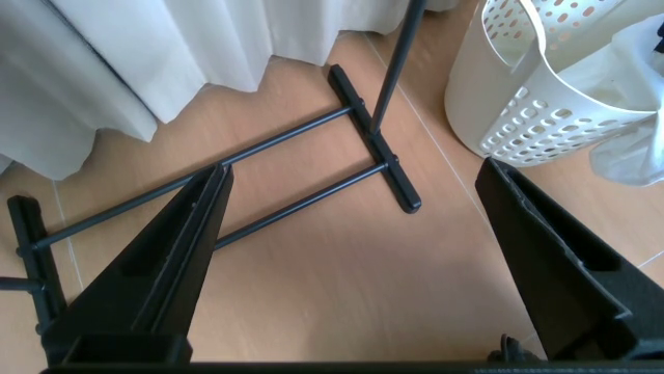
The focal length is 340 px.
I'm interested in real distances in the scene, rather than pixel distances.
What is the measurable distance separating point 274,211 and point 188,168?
0.731 feet

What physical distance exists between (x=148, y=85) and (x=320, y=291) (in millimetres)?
532

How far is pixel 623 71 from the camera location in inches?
22.03

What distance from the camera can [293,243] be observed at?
733mm

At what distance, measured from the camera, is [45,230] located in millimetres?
723

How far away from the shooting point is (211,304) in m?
0.690

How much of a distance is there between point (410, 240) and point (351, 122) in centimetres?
31.5

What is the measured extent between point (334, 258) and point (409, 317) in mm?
196

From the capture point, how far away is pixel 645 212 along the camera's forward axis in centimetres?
79.5

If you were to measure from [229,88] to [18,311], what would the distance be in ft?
2.141

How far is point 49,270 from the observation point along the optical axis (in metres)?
0.696

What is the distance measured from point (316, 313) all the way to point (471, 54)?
588mm

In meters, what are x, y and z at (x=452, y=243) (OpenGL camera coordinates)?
(0.272, -0.124, -0.749)

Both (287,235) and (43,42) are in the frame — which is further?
(287,235)

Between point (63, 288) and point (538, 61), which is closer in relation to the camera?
point (538, 61)

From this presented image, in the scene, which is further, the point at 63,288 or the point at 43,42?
the point at 63,288

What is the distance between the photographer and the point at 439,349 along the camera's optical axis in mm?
679

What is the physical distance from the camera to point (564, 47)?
80.0cm

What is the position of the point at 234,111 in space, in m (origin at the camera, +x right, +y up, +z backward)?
(-0.232, 0.185, -0.824)

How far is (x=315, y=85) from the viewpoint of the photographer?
856 mm

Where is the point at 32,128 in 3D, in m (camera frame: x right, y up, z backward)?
(-0.538, 0.107, -0.604)
